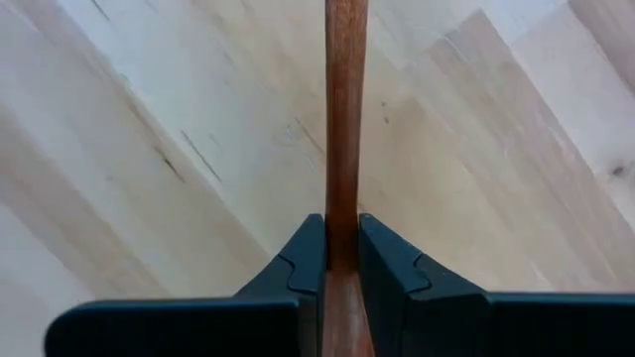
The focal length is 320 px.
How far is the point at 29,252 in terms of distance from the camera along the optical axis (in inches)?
5.37

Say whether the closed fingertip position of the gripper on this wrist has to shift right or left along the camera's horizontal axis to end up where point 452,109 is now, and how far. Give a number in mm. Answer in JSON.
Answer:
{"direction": "right", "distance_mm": 47}

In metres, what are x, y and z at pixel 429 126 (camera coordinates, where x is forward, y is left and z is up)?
(0.136, -0.047, 0.021)

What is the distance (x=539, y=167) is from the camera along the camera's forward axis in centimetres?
13.8

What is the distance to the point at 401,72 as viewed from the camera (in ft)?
0.437

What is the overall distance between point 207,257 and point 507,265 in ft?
0.431

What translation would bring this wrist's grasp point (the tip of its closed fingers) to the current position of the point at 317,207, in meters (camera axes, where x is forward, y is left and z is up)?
(0.028, 0.010, 0.005)

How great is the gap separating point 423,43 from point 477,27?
2.4cm

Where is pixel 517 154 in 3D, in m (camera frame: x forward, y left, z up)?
(0.138, -0.086, 0.010)

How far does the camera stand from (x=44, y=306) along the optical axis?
13.9cm

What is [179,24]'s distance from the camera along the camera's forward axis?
129mm

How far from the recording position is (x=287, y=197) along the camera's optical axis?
13.7 cm

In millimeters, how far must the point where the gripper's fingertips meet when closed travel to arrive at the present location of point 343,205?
15

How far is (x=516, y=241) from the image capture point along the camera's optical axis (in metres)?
0.141

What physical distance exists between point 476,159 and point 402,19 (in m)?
0.066

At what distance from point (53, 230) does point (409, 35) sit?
0.558ft

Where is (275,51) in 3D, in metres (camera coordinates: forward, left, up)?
(0.131, 0.016, 0.051)

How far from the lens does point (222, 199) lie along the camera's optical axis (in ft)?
0.447

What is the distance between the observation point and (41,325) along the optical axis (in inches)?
5.50

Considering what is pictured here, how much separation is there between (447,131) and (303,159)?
0.062 meters

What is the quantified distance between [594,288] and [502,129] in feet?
0.277

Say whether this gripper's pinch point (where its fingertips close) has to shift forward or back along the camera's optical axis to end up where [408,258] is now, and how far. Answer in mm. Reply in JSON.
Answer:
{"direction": "back", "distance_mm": 34}
